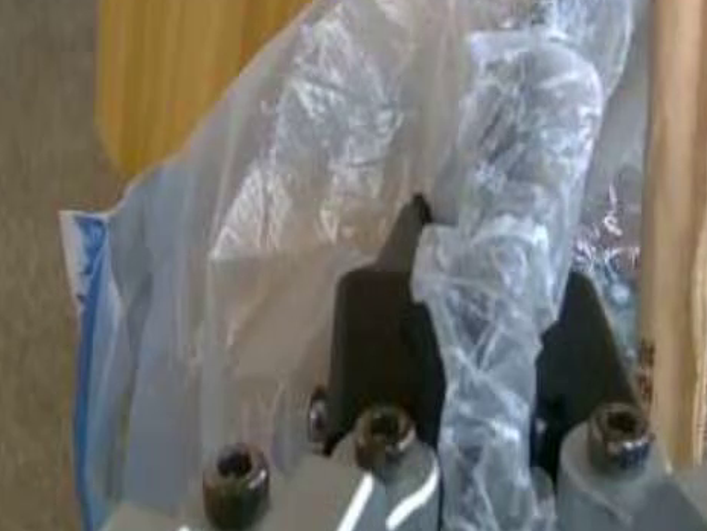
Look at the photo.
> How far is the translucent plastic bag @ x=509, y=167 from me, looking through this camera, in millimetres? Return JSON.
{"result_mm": 124}
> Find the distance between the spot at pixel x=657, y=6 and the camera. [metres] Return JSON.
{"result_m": 0.127}
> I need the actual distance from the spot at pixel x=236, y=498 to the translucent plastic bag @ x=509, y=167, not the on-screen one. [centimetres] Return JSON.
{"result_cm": 6.1}
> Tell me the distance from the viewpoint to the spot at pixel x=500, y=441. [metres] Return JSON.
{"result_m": 0.106}
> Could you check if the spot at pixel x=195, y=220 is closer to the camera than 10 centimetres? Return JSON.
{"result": false}
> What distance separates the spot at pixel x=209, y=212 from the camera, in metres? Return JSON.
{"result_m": 0.165}
